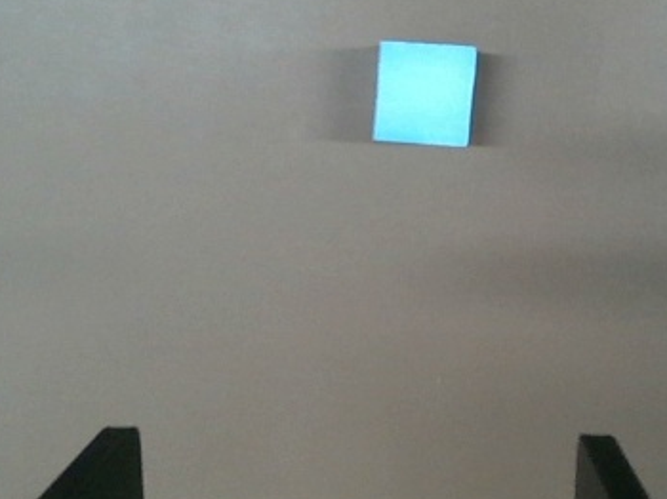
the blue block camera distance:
0.450 m
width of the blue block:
0.057 m
